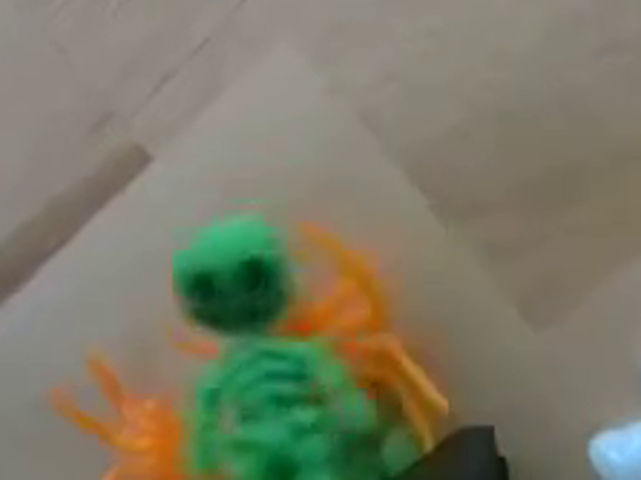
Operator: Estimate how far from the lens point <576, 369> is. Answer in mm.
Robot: 102 mm.
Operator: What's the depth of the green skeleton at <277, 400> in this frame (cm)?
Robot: 11.0 cm.
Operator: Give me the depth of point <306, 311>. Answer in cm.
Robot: 11.0 cm.
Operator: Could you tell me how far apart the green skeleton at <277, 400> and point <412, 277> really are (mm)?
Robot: 21 mm.
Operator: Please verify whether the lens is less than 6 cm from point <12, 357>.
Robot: No.
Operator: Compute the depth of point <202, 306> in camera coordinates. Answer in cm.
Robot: 11.3 cm.
